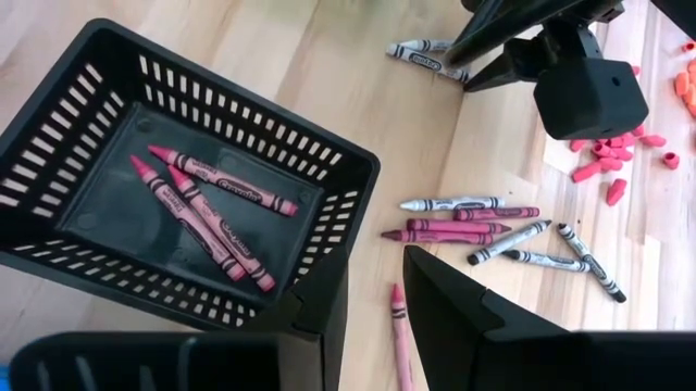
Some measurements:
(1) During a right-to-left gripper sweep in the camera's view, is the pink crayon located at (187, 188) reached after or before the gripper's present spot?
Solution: After
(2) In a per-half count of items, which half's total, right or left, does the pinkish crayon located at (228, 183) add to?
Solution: Left
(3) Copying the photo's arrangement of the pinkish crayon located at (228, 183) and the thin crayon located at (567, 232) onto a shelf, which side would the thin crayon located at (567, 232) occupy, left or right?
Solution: Right
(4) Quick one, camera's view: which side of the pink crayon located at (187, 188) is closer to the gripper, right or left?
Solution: Right
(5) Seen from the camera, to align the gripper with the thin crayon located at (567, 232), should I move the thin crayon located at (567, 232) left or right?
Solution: Left
